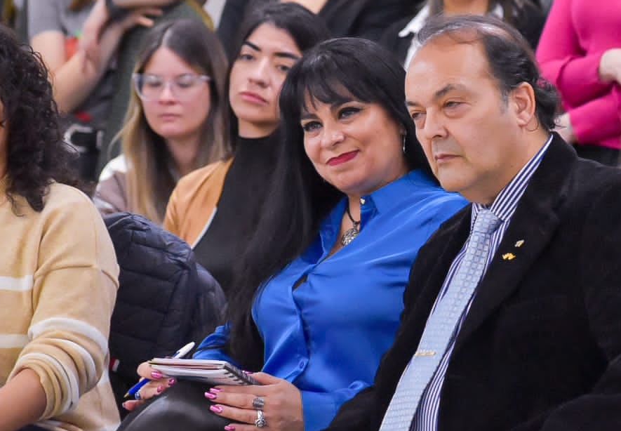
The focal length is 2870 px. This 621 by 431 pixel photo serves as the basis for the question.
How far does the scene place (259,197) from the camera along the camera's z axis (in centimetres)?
657

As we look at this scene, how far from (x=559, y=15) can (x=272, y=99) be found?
1.00 m

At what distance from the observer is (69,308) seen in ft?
15.9

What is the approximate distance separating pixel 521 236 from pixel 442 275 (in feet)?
1.24

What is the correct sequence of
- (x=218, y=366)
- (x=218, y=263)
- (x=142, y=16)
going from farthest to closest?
(x=142, y=16) > (x=218, y=263) > (x=218, y=366)

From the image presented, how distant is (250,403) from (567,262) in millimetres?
989

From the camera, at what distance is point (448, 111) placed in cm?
394

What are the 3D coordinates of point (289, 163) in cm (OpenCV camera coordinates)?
(-4, -9, 502)

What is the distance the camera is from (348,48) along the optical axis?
4841 millimetres

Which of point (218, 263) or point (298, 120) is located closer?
point (298, 120)

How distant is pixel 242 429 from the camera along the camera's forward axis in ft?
14.7

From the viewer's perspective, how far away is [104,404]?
5.26 metres

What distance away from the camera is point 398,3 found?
7937 millimetres

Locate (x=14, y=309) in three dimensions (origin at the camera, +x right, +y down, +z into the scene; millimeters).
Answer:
(-506, 161, 4916)

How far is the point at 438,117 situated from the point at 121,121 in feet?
14.9

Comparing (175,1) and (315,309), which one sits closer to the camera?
(315,309)

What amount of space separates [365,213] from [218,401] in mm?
478

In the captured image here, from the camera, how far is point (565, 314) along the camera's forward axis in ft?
11.8

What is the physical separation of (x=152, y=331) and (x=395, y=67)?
877 mm

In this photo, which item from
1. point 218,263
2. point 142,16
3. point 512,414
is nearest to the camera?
point 512,414

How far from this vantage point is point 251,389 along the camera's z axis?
4537 mm

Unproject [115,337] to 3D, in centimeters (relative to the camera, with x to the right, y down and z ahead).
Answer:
(-37, 23, 549)
